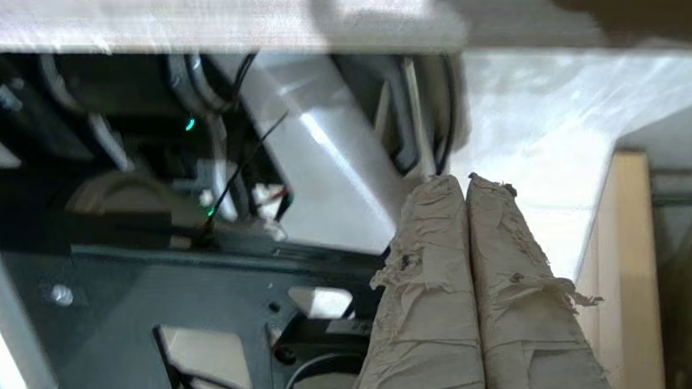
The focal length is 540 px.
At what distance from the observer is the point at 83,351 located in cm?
38.2

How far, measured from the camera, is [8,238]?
0.36 meters

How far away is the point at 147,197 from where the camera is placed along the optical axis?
505mm

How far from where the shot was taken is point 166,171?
2.264 feet

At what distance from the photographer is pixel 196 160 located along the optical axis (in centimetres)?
66.3

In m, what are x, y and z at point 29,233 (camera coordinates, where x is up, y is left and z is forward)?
(-0.025, 0.190, 0.355)

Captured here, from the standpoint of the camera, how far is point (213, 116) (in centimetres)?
59.9

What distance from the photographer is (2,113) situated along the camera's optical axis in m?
0.64

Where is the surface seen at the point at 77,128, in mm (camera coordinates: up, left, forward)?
(74, 303, 671)

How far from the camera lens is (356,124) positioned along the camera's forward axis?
1.833 ft

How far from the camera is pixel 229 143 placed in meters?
0.63
